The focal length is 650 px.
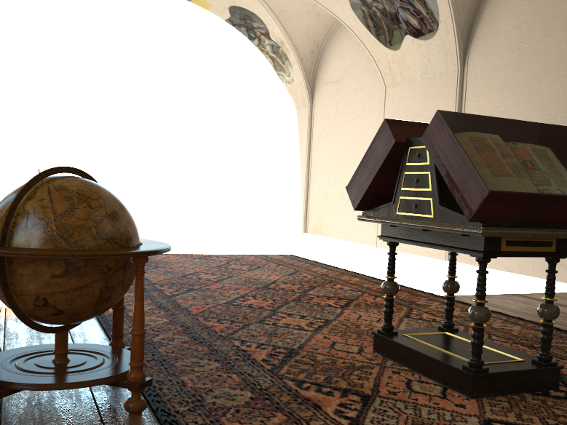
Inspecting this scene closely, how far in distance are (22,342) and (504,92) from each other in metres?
10.5

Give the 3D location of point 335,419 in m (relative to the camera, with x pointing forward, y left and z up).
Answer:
(3.78, -0.31, -1.23)

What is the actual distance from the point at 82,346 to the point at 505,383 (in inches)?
115

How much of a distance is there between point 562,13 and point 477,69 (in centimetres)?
239

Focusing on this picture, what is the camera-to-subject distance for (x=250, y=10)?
19886mm

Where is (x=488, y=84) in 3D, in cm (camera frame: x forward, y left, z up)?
(1326, -423, 264)

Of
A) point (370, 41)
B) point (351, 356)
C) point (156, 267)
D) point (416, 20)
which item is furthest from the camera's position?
point (370, 41)

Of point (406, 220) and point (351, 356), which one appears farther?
point (351, 356)

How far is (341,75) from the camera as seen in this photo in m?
19.4

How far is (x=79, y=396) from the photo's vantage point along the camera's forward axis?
412 cm

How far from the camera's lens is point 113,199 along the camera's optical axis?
12.9 ft

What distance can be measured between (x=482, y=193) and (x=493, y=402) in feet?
4.64

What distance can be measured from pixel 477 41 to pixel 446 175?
34.2ft

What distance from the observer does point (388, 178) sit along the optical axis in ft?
17.1

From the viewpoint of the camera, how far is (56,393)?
4.16 meters

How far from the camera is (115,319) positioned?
178 inches

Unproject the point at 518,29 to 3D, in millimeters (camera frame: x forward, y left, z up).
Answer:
(12489, -4583, 3568)

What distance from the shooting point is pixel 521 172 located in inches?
164

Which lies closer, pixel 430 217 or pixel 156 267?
pixel 430 217

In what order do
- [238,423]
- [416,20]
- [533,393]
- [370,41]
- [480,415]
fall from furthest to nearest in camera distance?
[370,41], [416,20], [533,393], [480,415], [238,423]

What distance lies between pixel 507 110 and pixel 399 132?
28.2 ft

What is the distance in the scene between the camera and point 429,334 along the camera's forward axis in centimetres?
544

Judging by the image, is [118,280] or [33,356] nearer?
[118,280]
